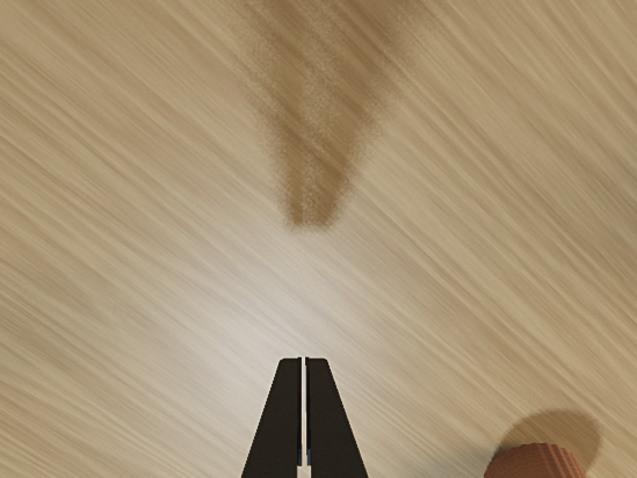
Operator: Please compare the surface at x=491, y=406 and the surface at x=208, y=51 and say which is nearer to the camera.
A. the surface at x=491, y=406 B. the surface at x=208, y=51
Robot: B
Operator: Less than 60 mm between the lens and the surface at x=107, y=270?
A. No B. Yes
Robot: A
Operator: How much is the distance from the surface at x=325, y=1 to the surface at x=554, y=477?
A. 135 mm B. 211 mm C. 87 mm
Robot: A
